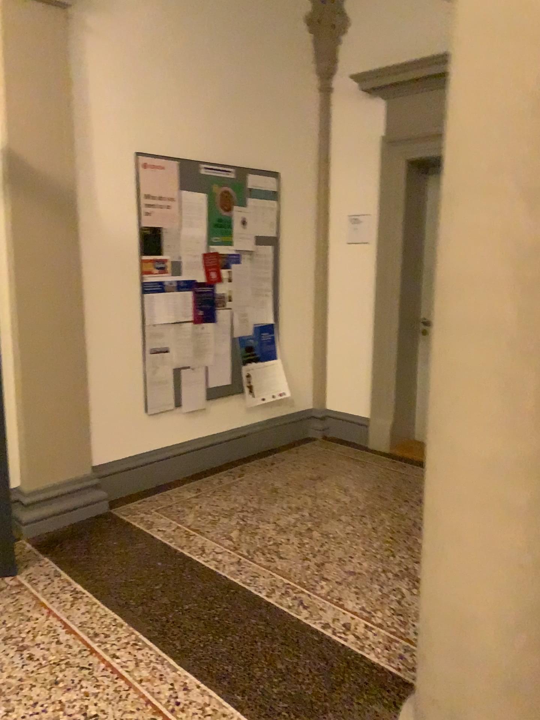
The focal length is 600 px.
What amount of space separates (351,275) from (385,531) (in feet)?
6.96

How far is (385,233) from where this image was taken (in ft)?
14.4

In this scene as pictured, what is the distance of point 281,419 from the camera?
15.6ft

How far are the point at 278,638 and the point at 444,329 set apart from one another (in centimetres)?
156

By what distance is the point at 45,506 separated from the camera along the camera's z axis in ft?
10.7

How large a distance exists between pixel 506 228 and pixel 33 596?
2448mm

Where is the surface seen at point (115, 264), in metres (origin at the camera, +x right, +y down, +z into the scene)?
(-0.93, -0.53, 3.63)

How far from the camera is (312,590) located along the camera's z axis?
268cm

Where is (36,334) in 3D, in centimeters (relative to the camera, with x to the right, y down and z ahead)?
(-124, -9, 320)

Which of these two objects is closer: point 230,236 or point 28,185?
point 28,185

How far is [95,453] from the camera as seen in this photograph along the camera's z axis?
3.63 m

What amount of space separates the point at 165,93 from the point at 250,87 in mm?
754

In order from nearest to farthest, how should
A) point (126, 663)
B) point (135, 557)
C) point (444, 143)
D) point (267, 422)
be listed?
point (444, 143) → point (126, 663) → point (135, 557) → point (267, 422)

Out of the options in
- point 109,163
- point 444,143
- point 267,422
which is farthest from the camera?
point 267,422

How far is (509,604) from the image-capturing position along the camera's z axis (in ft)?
4.52

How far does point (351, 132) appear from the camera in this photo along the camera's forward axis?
4531 mm

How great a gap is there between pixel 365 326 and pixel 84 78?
2540mm

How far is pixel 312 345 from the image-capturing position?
16.1ft

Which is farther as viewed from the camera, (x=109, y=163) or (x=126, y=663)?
(x=109, y=163)

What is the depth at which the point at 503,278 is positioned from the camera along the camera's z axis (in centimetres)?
127

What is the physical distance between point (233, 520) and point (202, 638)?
105 centimetres

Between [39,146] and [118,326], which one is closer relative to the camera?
[39,146]

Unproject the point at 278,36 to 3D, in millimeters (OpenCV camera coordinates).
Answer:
(70, -2304, 4371)
